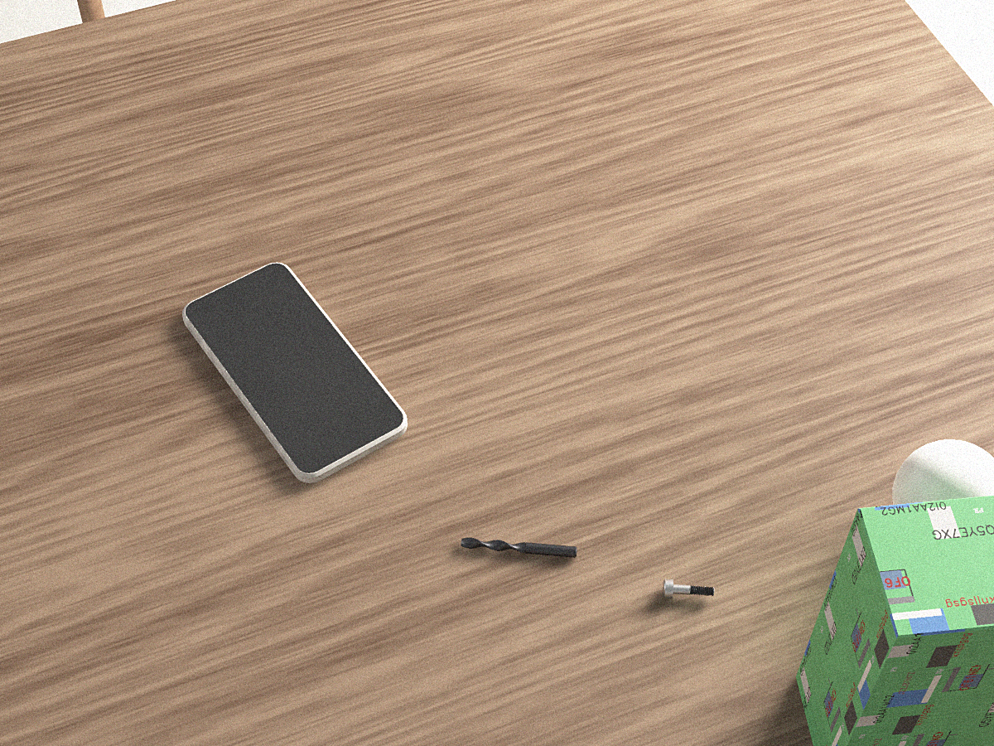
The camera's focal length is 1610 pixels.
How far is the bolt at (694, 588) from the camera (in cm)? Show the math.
True span ≈ 2.6 cm
Opposite edges: (663, 588), (713, 588)
Span in pixels = 713 - 663 = 50 px
Depth = focal length * true span / span in pixels = 1610 * 2.6 / 50 = 83.7 cm
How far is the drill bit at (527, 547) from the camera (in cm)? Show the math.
True span ≈ 5.9 cm
Opposite edges: (461, 542), (575, 552)
Span in pixels = sqrt((575 - 461)^2 + (552 - 542)^2) = 114 px
Depth = focal length * true span / span in pixels = 1610 * 5.9 / 114 = 83.3 cm
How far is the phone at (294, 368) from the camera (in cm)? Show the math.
True span ≈ 6.9 cm
Opposite edges: (244, 405), (342, 334)
Span in pixels = sqrt((342 - 244)^2 + (405 - 334)^2) = 121 px
Depth = focal length * true span / span in pixels = 1610 * 6.9 / 121 = 91.8 cm
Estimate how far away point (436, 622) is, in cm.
80.4
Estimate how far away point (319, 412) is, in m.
0.870
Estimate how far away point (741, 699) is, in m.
0.781
